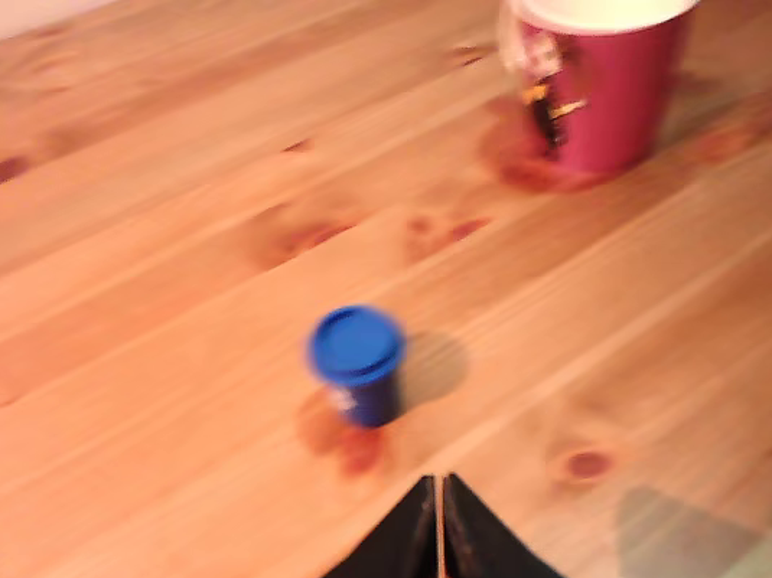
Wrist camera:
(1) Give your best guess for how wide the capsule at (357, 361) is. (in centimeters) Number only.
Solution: 3.3
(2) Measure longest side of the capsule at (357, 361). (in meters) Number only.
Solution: 0.048
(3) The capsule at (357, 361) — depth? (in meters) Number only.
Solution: 0.233
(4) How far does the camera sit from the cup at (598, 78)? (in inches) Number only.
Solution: 12.1
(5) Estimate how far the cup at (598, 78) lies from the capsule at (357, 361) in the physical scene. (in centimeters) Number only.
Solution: 18.6
